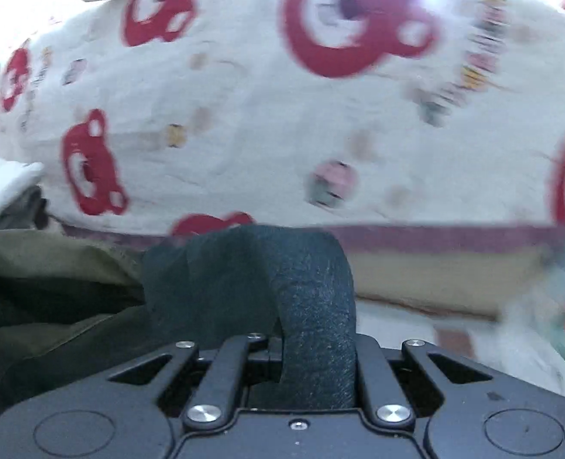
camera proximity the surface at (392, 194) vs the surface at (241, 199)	the surface at (392, 194)
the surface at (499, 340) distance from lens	0.421 metres
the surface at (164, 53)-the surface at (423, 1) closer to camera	the surface at (423, 1)
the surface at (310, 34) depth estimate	0.390 metres
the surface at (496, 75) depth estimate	0.316 metres
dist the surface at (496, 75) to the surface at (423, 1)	0.136 metres
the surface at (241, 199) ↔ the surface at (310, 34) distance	0.278 metres
